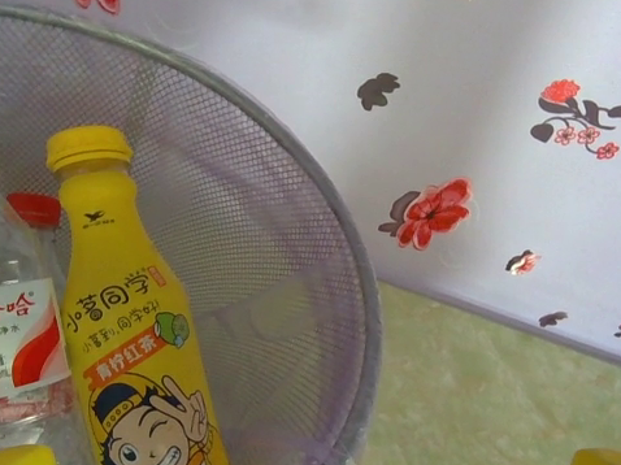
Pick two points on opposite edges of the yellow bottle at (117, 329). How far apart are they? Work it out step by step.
Real span ≈ 6.1 cm
Edges: (67, 342), (188, 312)
Span in pixels = √((188 - 67)² + (342 - 312)²) = 125 px
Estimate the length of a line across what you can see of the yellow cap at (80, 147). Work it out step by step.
Real span ≈ 4.0 cm
Edges: (46, 152), (125, 141)
Span in pixels = √((125 - 46)² + (152 - 141)²) = 80 px
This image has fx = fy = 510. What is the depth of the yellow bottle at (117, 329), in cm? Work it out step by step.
Depth = focal length × real span / span in pixels = 510 × 6.1 / 125 = 24.9 cm
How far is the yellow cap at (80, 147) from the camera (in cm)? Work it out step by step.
Depth = focal length × real span / span in pixels = 510 × 4.0 / 80 = 25.5 cm
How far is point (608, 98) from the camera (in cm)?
48.3
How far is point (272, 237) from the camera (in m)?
0.290
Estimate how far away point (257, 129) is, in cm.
27.7
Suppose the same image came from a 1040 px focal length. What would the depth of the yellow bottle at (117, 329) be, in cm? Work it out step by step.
Depth = focal length × real span / span in pixels = 1040 × 6.1 / 125 = 50.8 cm
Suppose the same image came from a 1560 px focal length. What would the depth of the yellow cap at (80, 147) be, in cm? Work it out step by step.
Depth = focal length × real span / span in pixels = 1560 × 4.0 / 80 = 78.0 cm
